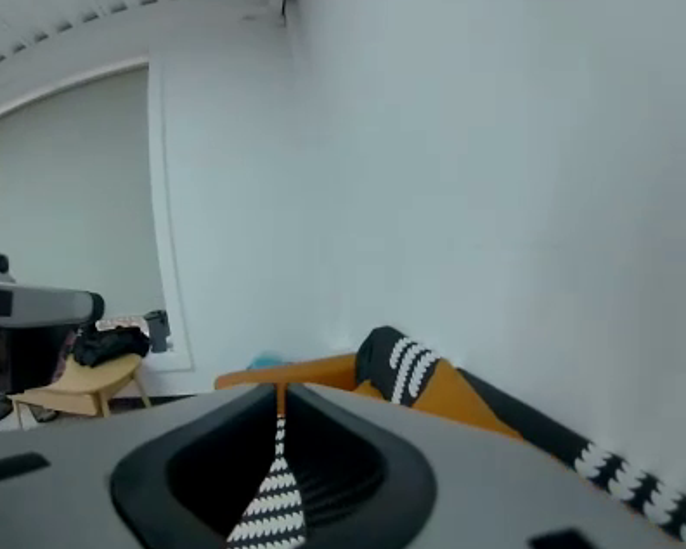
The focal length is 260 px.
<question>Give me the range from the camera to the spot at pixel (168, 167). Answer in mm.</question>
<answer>About 1241 mm</answer>
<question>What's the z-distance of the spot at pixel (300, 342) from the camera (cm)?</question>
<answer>About 162.1 cm</answer>
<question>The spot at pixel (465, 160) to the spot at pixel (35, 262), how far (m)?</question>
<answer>About 2.546 m</answer>
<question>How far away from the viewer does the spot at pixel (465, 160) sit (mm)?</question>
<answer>About 535 mm</answer>
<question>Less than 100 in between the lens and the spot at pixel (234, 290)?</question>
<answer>Yes</answer>
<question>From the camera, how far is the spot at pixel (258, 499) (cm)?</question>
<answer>About 52.4 cm</answer>
